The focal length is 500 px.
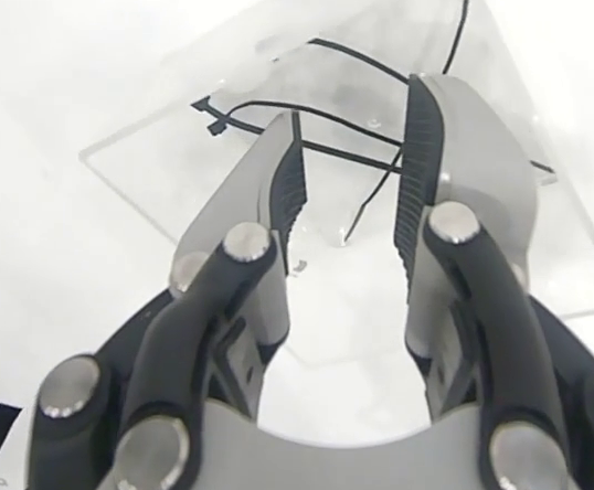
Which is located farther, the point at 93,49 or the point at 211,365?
the point at 93,49

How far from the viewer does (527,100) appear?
127 millimetres

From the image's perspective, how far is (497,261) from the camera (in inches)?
3.24

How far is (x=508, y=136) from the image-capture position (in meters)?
0.095

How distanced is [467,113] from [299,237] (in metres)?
0.104

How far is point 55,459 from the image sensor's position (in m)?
0.076

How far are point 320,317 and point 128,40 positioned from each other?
5.52 inches

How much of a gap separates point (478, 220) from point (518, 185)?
13 mm

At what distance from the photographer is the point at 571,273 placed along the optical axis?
175mm

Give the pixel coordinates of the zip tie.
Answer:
[366,59]

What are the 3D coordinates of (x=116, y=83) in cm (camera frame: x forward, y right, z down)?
(15.6, -5.8, -5.3)

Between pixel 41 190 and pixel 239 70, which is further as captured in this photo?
pixel 41 190

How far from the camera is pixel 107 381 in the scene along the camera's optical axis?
3.18 inches

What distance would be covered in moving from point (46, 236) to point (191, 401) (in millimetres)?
183

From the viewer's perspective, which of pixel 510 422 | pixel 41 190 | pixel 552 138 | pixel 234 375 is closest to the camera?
pixel 510 422

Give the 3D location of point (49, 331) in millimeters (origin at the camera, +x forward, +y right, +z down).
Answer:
(288, -126, 39)

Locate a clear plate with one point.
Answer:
[257, 31]

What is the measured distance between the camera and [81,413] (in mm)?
78

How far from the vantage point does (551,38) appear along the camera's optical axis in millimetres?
111
